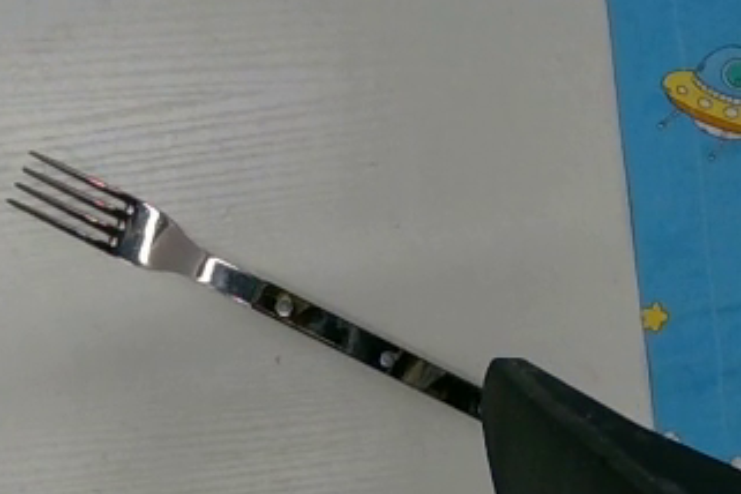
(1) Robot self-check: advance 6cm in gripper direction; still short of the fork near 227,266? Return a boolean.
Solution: true
